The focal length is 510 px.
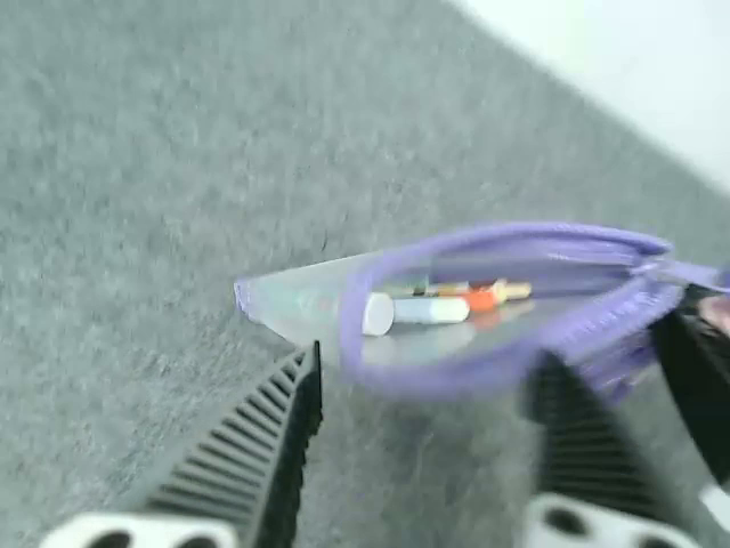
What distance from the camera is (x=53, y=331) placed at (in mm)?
285

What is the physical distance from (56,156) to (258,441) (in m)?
0.297

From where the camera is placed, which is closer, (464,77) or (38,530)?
(38,530)

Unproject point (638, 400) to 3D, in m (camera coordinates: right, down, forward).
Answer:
(0.202, 0.092, 0.380)

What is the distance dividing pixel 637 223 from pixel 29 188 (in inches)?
17.77

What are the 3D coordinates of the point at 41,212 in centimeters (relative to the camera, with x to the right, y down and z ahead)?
(-18.9, -3.7, 30.4)

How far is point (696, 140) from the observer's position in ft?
1.512

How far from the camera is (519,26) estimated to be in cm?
45.2

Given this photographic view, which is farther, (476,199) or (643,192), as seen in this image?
(643,192)

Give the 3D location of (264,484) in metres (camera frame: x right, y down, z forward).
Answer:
(-0.016, 0.034, 0.085)

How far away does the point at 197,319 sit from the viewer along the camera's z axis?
30.9 centimetres

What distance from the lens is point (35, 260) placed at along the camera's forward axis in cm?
29.4

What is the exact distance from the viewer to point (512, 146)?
0.427 meters

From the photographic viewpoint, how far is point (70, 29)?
1.139ft

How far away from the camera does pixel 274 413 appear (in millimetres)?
103

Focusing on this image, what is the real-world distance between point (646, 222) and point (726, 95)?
11.8 cm

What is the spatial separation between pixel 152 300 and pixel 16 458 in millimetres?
103

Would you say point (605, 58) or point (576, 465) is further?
point (605, 58)

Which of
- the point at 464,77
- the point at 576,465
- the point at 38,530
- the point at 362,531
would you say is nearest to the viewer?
the point at 576,465

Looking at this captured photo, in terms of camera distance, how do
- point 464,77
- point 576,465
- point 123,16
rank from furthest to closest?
point 464,77 > point 123,16 > point 576,465

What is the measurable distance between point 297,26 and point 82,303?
25.9 cm

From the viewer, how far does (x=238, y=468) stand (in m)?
0.088

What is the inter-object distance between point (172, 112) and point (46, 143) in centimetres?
7.9
